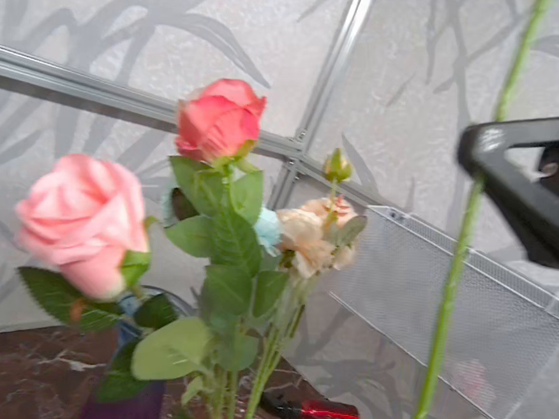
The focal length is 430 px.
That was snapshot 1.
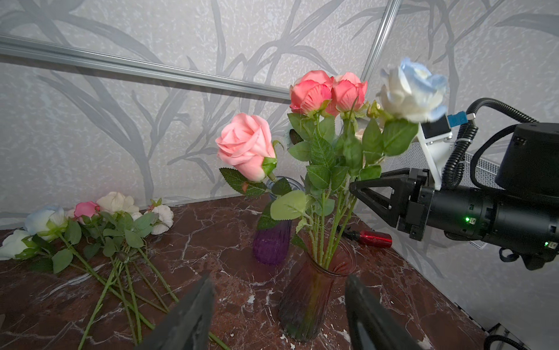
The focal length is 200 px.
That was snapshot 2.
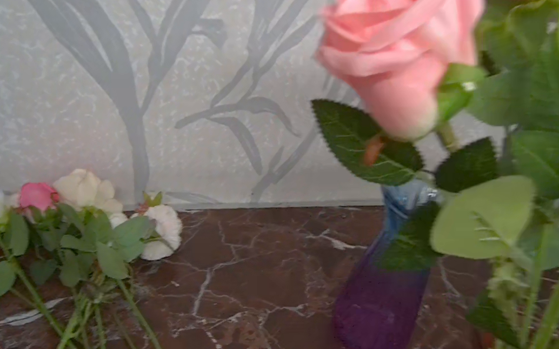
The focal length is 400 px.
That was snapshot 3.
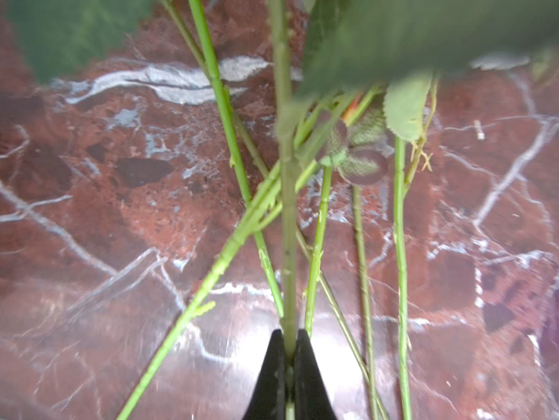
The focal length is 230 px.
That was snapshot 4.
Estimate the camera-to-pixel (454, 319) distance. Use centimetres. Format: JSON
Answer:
{"estimate_cm": 16.3}
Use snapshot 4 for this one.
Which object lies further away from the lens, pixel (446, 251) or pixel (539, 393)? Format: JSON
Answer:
{"estimate": "pixel (539, 393)"}
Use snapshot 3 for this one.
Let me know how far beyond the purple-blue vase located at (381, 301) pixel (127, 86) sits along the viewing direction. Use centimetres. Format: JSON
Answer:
{"estimate_cm": 14.8}
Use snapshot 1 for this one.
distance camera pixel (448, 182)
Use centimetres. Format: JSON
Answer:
{"estimate_cm": 82.9}
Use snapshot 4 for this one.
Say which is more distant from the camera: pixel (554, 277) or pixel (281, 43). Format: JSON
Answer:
{"estimate": "pixel (554, 277)"}
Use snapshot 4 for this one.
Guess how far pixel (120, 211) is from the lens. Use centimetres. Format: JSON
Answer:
{"estimate_cm": 13.1}
